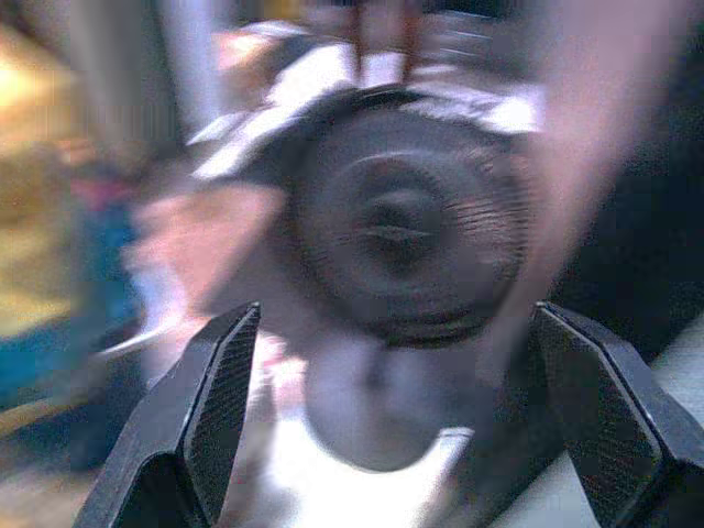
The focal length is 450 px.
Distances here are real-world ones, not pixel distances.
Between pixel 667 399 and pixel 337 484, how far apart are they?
2.659 ft

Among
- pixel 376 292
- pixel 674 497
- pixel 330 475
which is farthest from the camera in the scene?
pixel 330 475

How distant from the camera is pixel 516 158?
0.481m

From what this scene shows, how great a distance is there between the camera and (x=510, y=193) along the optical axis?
491 millimetres

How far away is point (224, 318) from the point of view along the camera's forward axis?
0.331 ft

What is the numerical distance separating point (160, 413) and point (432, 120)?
47.1 cm

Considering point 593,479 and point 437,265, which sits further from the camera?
point 437,265

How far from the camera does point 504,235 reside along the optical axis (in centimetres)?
50.4

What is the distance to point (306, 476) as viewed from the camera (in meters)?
0.796

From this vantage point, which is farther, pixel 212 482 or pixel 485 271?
pixel 485 271

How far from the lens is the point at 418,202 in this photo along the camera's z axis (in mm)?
522

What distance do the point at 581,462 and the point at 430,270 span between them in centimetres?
45.7

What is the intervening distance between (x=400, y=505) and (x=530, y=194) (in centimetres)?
58.0

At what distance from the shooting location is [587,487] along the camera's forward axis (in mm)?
86

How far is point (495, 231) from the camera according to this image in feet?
1.659

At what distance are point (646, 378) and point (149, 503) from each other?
0.085 metres

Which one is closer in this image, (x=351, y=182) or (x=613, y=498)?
(x=613, y=498)

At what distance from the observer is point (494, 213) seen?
502mm

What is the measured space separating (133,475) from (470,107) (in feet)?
1.586

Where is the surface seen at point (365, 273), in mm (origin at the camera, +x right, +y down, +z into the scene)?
(15, 15, 577)

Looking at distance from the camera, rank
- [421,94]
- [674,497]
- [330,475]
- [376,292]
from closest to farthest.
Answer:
[674,497]
[421,94]
[376,292]
[330,475]

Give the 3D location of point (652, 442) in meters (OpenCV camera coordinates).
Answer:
(0.047, 0.028, 0.069)

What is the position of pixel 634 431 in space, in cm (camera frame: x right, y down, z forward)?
(4.6, 2.8, 7.3)
